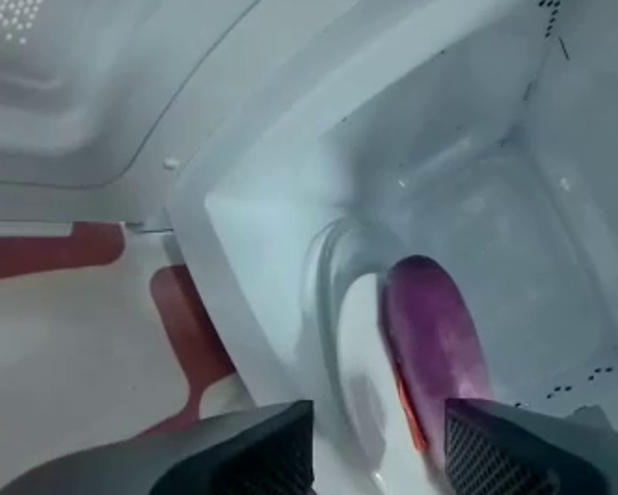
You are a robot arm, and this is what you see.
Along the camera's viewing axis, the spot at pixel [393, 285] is 13.5 cm out.
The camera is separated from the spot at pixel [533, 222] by 22.8 cm.
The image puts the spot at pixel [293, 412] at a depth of 8.3 cm.
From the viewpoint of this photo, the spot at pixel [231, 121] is 9.8 cm away.
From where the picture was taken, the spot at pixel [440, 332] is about 11.5 cm away.
